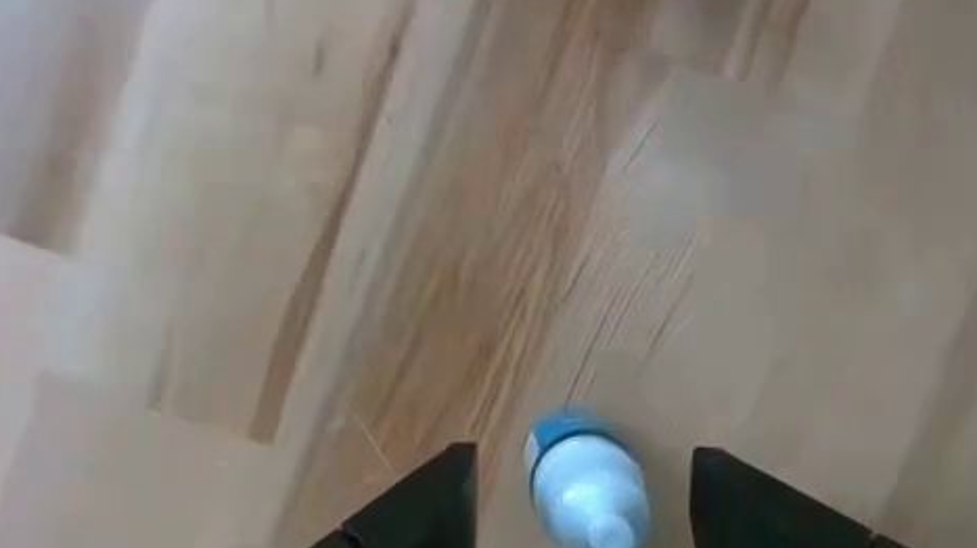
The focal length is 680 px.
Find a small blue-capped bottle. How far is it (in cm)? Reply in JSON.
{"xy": [586, 482], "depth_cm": 9.5}
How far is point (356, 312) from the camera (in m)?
0.131
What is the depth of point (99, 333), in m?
0.129
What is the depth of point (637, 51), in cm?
13.0
